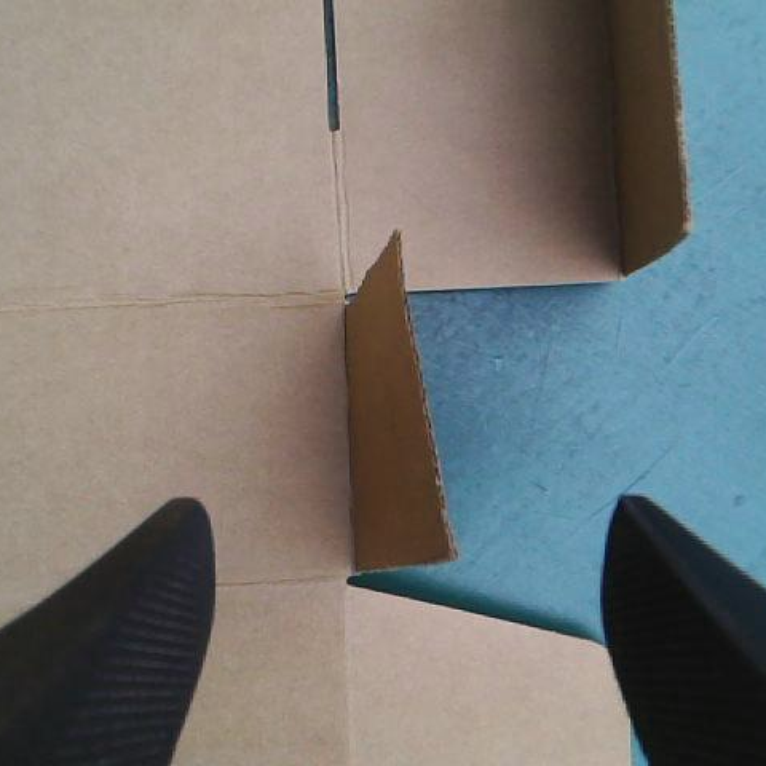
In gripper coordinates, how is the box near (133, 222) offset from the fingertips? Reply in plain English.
The gripper-frame move from the fingertips to the box near (133, 222) is 4 in left, 1 in up and 7 in forward.
